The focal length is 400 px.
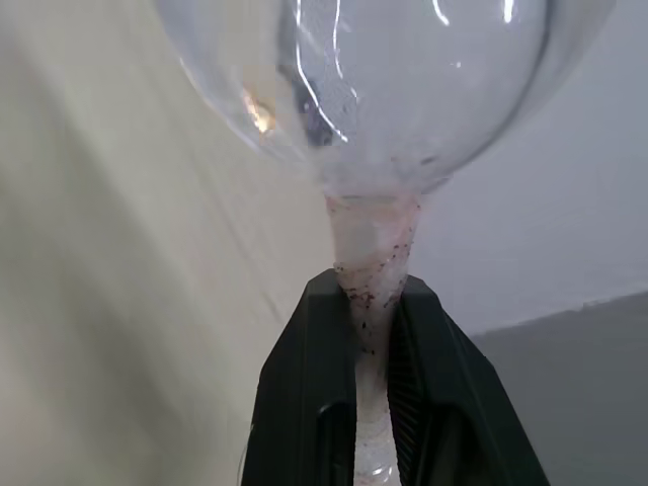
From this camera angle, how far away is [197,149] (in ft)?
0.804

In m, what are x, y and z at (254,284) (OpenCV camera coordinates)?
(-0.044, 0.027, 0.270)

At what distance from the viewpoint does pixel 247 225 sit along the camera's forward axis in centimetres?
27.2

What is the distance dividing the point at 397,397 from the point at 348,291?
0.85 inches

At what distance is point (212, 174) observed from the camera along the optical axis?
0.254m

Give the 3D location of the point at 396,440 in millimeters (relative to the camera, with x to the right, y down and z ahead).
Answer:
(14, 37, 76)

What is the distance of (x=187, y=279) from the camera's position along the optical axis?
0.666 feet

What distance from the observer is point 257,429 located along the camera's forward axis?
0.191 ft

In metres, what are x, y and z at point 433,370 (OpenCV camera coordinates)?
(0.018, 0.020, 0.063)

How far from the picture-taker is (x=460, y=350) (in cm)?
6.6

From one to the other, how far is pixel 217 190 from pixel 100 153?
90 mm

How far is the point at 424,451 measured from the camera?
0.063 metres

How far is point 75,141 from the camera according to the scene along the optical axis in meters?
0.162

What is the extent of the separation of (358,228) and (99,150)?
152mm

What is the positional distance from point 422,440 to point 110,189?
0.537 ft

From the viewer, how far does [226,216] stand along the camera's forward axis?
261 millimetres
